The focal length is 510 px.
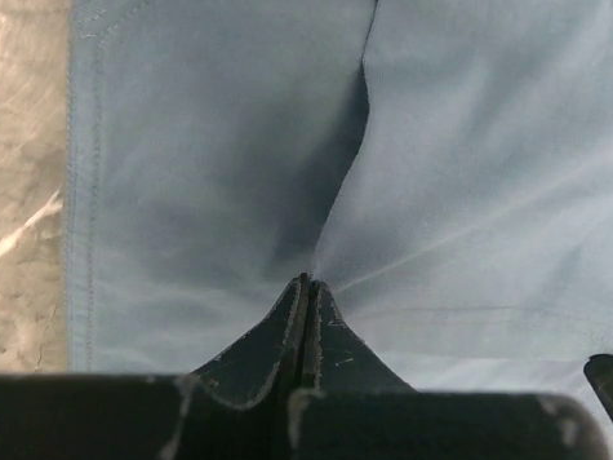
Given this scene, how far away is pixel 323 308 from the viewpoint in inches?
4.63

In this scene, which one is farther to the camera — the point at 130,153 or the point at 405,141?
the point at 405,141

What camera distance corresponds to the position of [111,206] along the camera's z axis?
0.163 m

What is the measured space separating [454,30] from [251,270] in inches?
4.49

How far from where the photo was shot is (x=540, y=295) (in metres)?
0.250

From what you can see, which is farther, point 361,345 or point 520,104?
point 520,104

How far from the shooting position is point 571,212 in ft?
0.758

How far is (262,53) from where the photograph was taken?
0.153 metres

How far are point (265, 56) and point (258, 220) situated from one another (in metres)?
0.059

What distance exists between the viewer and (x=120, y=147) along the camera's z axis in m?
0.153

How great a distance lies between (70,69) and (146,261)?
0.068m

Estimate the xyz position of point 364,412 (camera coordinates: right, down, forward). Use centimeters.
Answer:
(0.4, 1.2, 3.2)

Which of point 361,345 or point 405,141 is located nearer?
point 361,345

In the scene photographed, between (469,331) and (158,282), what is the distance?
0.155 metres

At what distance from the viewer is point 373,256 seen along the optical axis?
7.86 inches

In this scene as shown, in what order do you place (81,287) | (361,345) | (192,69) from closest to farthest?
(361,345), (192,69), (81,287)

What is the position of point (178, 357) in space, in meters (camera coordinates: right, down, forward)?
(-0.052, 0.052, 0.208)

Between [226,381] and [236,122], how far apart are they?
104 mm

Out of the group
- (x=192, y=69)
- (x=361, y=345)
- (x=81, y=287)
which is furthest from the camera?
(x=81, y=287)

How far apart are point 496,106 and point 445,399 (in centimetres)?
17.9

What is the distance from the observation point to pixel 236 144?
0.166 m

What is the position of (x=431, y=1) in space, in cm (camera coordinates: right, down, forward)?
(4.1, -7.5, 16.3)

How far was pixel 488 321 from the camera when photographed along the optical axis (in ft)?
0.822
